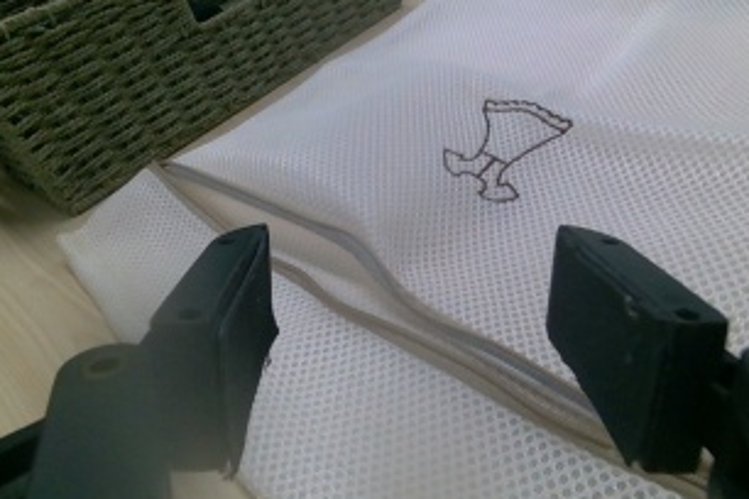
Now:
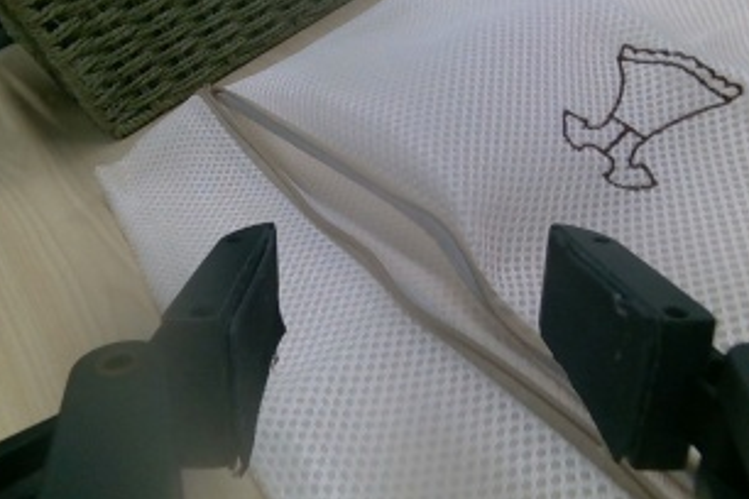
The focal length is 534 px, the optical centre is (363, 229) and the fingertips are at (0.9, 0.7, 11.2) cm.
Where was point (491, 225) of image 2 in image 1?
[394, 236]
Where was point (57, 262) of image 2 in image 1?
[23, 320]
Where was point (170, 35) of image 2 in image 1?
[119, 123]
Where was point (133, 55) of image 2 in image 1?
[87, 141]
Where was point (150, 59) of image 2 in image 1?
[102, 145]
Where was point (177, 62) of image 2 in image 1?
[126, 146]
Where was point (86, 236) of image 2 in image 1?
[49, 295]
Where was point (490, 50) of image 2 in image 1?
[383, 109]
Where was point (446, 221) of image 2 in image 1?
[358, 235]
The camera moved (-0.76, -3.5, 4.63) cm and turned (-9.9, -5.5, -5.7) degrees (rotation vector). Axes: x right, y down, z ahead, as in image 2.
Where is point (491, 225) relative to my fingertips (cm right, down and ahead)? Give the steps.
In image 1: (394, 236)
Lens distortion: small
With the camera's turn undone = (394, 236) rotated by (9.9, 5.5, 5.7) degrees = (450, 148)
Parallax in y = 148 - 225 = -77 px
Pixels from centre = 148 - 229 = -81 px
Depth = (focal length * move down - pixels from centre * move ahead) / parallax = (534 * (-3.5) - (-81) * 4.63) / (-77) = (-1869 - (-375.03)) / (-77) = -1493.97 / (-77) = 19.4 cm
Right of the camera = (x - centre x) * depth / focal length = (491 - 363) * 19.4 / 534 = 4.7 cm
Down from the camera = (y - centre y) * depth / focal length = (225 - 229) * 19.4 / 534 = -0.1 cm
Offset = (right, down, depth) - fingertips = (4.7, -0.1, 19.4) - (0.9, 0.7, 11.2) = (3.8, -0.8, 8.2) cm
Between the fingers? no
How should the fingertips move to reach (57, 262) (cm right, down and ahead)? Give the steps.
In image 1: (23, 320)
Lens distortion: small
With the camera's turn undone = (23, 320) rotated by (9.9, 5.5, 5.7) degrees = (91, 195)
Parallax in y = 195 - 262 = -67 px
Pixels from centre = 195 - 229 = -34 px
Depth = (focal length * move down - pixels from centre * move ahead) / parallax = (534 * (-3.5) - (-34) * 4.63) / (-67) = (-1869 - (-157.42)) / (-67) = -1711.58 / (-67) = 25.5 cm
Right of the camera ≈ -14.8 cm
Down from the camera ≈ 1.6 cm
Offset = (right, down, depth) - fingertips = (-14.8, 1.6, 25.5) - (0.9, 0.7, 11.2) = (-15.7, 0.9, 14.3) cm
Between the fingers? no
